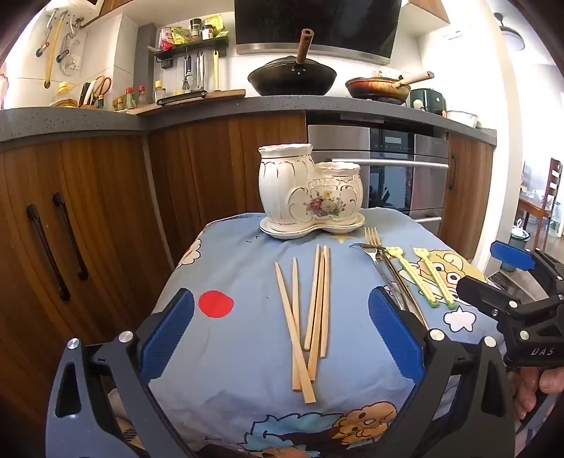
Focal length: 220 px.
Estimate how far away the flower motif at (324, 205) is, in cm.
35.2
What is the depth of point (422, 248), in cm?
28.7
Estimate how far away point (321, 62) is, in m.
0.929
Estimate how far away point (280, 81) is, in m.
0.643
